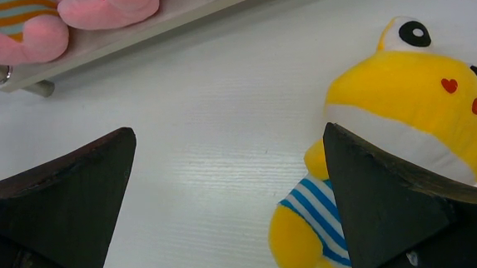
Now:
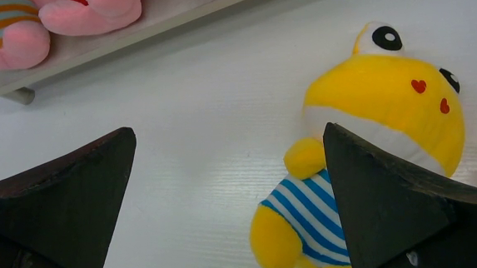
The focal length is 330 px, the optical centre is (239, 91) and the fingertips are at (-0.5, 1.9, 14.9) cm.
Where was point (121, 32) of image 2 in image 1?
[139, 25]
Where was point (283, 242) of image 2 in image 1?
[302, 243]
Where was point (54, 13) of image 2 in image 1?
[72, 8]
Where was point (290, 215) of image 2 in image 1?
[311, 216]
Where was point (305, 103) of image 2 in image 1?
[327, 101]
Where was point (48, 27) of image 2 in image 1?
[67, 21]
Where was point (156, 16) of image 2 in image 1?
[173, 9]
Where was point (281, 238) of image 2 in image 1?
[301, 239]
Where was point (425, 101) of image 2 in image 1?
[456, 102]
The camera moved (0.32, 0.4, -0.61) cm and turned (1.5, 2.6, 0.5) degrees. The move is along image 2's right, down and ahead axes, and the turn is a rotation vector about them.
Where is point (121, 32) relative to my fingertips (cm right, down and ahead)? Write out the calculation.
In image 1: (139, 25)
Lens distortion: small
Corrected for the turn = (139, 25) rotated by (-1.5, -2.6, -0.5) degrees = (122, 34)
Disparity in y = 34 - 32 = 2 px, too small to triangulate
Depth by eye ≈ 35.5 cm
Right of the camera = (x - centre x) · depth / focal length = (121 - 239) · 35.5 / 330 = -12.7 cm
Down from the camera = (y - centre y) · depth / focal length = (32 - 91) · 35.5 / 330 = -6.3 cm
From the fingertips = (right, down, depth) - fingertips = (-12.7, -6.3, 35.5) - (-0.5, 1.9, 14.9) = (-12.2, -8.2, 20.6) cm
Would closing now pinch that exact spot? no
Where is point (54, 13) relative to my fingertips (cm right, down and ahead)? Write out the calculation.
In image 1: (72, 8)
Lens distortion: small
Corrected for the turn = (72, 8) rotated by (-1.5, -2.6, -0.5) degrees = (53, 17)
Disparity in y = 17 - 13 = 4 px, too small to triangulate
Depth by eye ≈ 30.5 cm
Right of the camera ≈ -17.3 cm
Down from the camera ≈ -7.3 cm
From the fingertips = (right, down, depth) - fingertips = (-17.3, -7.3, 30.5) - (-0.5, 1.9, 14.9) = (-16.8, -9.2, 15.6) cm
Would closing now pinch that exact spot? no
